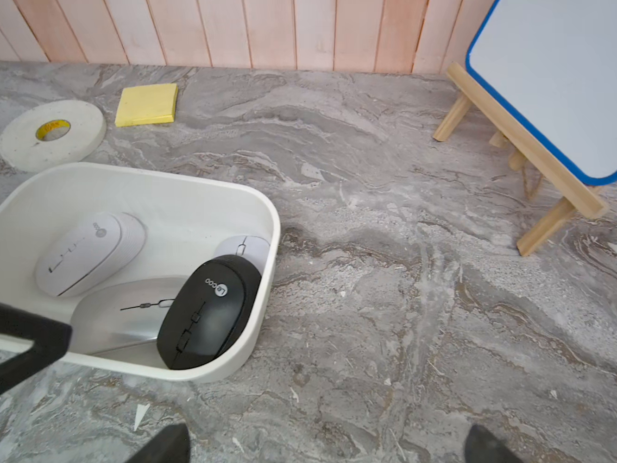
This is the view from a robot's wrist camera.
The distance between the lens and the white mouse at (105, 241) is 31.7 centimetres.
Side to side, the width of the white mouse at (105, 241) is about 6.2 centimetres.
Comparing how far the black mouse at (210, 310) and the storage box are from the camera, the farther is the storage box.
